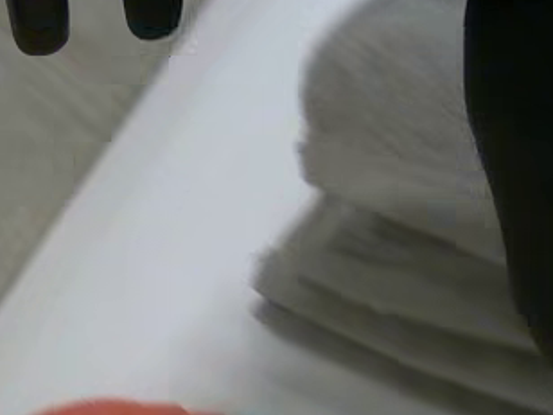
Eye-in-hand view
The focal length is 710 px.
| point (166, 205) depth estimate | 18 inches |
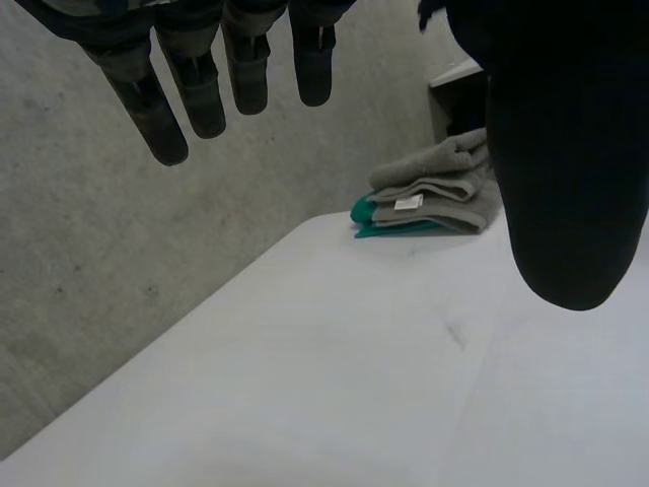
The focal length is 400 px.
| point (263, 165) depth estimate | 36 inches |
